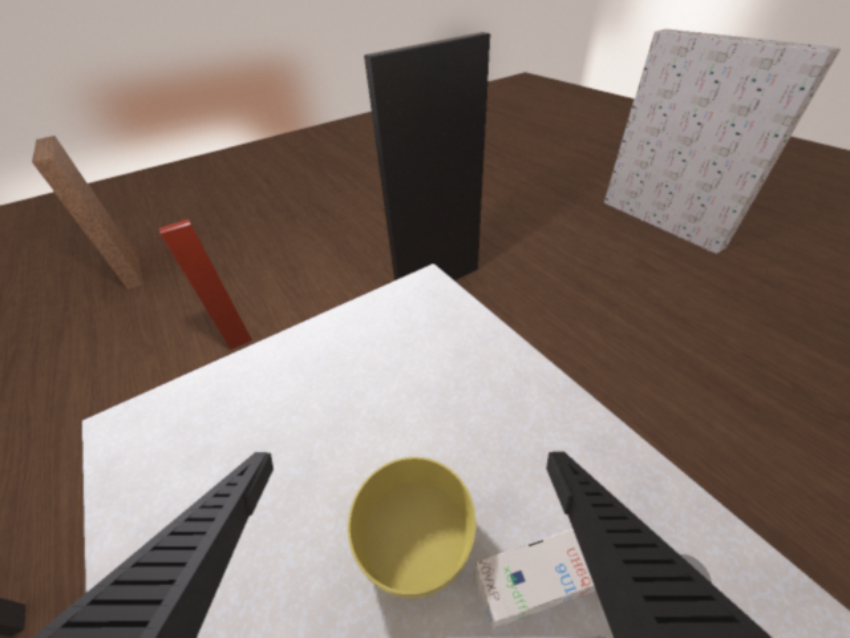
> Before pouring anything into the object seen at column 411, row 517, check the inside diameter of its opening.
0.129 m.
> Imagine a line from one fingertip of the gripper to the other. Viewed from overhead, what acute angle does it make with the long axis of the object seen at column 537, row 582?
15°.
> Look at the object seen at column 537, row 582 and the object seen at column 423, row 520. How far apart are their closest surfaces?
0.008 m.
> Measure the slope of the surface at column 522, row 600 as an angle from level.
0°.
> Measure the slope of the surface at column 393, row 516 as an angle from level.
0°.
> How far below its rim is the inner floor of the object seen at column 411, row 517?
0.048 m.
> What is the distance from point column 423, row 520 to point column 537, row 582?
0.135 m.
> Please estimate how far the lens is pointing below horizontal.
44°.
